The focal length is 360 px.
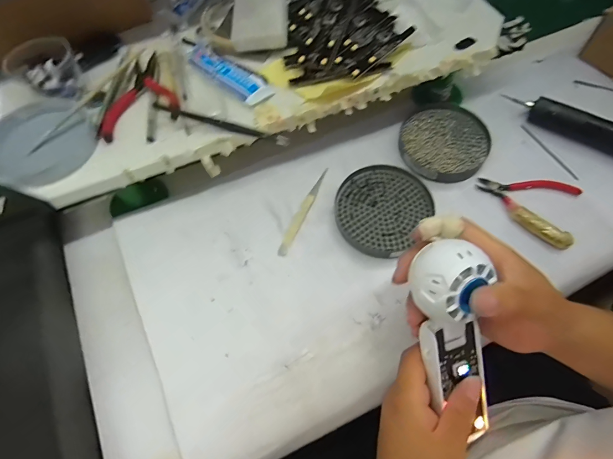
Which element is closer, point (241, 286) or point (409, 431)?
point (409, 431)

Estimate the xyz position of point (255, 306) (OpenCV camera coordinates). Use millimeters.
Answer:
(-53, 82, 389)

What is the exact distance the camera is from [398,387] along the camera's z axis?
0.29 m

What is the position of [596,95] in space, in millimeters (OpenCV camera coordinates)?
(433, -200, 504)

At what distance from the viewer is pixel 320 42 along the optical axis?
406mm

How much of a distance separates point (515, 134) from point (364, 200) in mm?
236

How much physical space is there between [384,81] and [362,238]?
0.582ft

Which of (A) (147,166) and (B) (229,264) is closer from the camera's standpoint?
(A) (147,166)

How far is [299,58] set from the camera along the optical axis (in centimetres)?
40.7

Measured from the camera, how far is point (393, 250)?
0.39 metres

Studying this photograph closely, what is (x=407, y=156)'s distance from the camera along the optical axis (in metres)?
0.45

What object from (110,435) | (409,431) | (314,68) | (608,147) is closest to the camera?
(409,431)

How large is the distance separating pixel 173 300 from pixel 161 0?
40.3 cm

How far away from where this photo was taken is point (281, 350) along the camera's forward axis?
0.37 metres

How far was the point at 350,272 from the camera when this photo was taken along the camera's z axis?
39.6 cm

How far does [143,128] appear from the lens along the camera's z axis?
15.36 inches

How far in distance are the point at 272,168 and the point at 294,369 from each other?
0.24m

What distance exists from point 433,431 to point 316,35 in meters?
0.41

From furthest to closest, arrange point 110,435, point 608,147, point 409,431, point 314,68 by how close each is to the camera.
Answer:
point 608,147
point 314,68
point 110,435
point 409,431

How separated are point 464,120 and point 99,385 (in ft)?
1.69

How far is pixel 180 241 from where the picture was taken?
0.43m

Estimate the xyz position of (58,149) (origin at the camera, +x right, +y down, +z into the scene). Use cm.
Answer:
(-24.6, -8.1, 38.1)

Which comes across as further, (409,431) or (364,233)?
(364,233)
